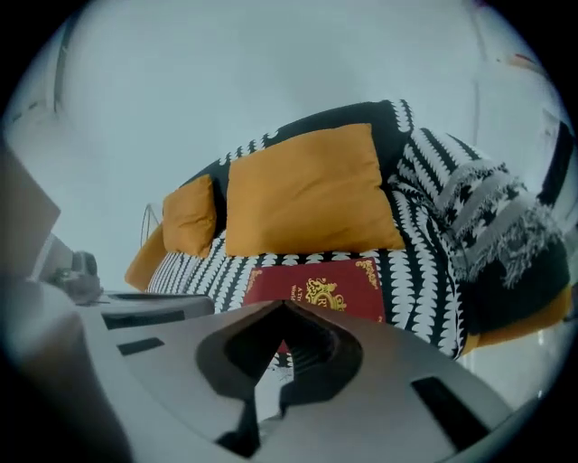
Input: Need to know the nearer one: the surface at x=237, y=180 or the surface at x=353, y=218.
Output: surface at x=353, y=218
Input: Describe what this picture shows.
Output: A gripper faces a sofa draped in a black-and-white patterned cover, with mustard-yellow pillows and a dark red item with gold decoration on it, against a pale wall.
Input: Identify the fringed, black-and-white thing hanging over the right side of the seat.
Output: It is a patterned throw blanket with a tasselled edge.
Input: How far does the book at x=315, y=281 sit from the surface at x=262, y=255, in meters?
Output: 0.205
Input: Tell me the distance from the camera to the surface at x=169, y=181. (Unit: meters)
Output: 0.723
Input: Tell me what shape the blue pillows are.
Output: The pillows are mustard yellow, and roughly rectangular.
